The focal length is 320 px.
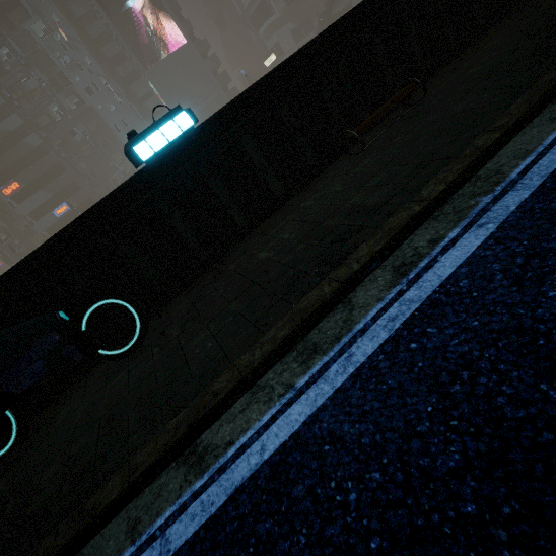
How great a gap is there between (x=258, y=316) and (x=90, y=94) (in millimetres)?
59864

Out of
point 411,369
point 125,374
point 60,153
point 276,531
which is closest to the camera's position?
point 276,531

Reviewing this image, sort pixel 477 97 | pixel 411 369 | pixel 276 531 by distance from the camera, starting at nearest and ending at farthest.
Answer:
1. pixel 276 531
2. pixel 411 369
3. pixel 477 97

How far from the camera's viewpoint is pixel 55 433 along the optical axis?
422 cm

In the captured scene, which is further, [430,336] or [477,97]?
[477,97]

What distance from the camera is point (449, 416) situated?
5.49ft

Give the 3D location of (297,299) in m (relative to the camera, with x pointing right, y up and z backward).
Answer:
(0.19, -0.23, -3.34)

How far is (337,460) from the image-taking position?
5.95 ft

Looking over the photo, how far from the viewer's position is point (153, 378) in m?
3.81

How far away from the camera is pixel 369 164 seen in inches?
206

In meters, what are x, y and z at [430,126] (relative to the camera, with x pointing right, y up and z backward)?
(2.26, 2.26, -4.99)

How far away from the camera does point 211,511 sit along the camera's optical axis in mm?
1994

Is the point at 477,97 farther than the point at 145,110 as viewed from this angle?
No

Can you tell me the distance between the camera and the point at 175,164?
5.40 m

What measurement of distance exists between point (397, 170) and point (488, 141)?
1.07 meters

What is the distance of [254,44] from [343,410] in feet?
282

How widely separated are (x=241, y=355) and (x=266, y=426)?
94 centimetres

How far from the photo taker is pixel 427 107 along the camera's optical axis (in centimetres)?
581

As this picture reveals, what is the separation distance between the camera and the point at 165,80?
5057cm

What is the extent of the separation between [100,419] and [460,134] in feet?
18.4

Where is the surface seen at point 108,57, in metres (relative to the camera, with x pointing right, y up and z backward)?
(-26.45, 34.13, -49.19)

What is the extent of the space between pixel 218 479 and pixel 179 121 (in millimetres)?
5162

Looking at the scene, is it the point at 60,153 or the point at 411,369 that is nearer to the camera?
the point at 411,369
